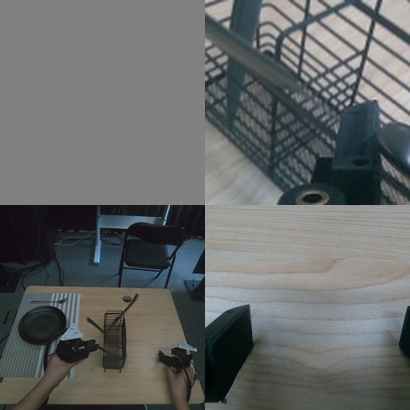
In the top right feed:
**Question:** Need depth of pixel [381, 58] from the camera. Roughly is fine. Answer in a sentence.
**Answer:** The estimated depth of pixel [381, 58] from the camera is 40 cm.

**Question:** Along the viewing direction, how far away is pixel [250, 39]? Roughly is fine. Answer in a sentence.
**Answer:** The camera sees pixel [250, 39] at a depth of 28 cm.

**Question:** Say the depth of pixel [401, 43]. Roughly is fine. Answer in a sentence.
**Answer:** From where the picture was taken, pixel [401, 43] is about 42 cm away.

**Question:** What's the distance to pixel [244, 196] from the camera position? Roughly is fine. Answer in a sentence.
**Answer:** The image puts pixel [244, 196] at a depth of 29 cm.

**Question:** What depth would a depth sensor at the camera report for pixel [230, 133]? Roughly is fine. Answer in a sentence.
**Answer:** The camera depth at pixel [230, 133] is 32 cm.

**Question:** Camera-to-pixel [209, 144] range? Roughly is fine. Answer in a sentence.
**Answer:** Pixel [209, 144] has a depth from the camera of 32 cm.

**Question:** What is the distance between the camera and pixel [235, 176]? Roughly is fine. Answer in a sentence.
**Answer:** Relative to the camera, pixel [235, 176] sits at a depth of 30 cm.

